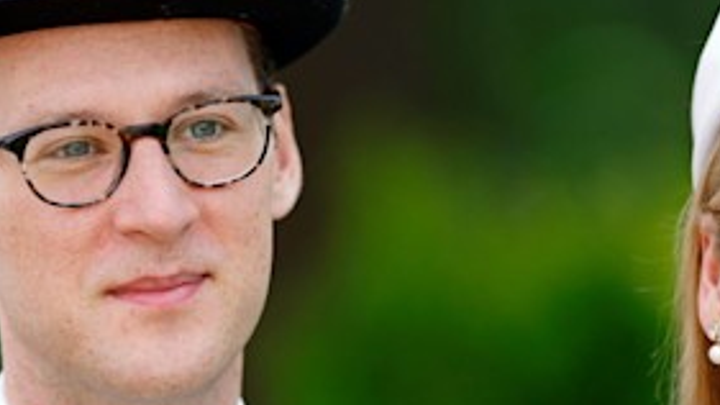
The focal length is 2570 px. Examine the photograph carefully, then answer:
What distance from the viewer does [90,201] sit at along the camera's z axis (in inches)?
149

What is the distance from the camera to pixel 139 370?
12.5ft

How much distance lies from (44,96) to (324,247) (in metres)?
4.23

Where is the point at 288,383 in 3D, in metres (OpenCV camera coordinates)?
(-0.18, 0.46, 6.61)

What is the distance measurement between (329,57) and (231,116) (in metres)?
4.57

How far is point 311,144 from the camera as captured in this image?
27.1ft

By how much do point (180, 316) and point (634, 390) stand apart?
7.85 feet

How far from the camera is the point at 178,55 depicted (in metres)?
3.85

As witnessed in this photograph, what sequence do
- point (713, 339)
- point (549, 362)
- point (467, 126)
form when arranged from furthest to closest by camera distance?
point (467, 126) → point (549, 362) → point (713, 339)

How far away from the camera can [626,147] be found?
13.5 metres

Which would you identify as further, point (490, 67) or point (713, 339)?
point (490, 67)

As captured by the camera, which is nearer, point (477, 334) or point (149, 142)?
point (149, 142)

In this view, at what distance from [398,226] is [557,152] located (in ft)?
24.0

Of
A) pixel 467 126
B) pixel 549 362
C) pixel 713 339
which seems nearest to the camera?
pixel 713 339

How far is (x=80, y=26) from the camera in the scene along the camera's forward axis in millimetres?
3811

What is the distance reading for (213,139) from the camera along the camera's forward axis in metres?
3.89

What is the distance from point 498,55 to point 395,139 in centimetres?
760

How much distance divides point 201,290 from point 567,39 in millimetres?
11235

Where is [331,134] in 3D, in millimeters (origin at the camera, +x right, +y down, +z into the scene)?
(-91, -219, 8317)

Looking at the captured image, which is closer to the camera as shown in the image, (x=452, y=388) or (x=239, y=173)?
(x=239, y=173)

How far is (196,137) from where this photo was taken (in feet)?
12.7

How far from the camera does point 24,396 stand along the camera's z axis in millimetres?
3985

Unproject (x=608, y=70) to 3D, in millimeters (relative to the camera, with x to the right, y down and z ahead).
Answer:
(1457, -774, 15037)
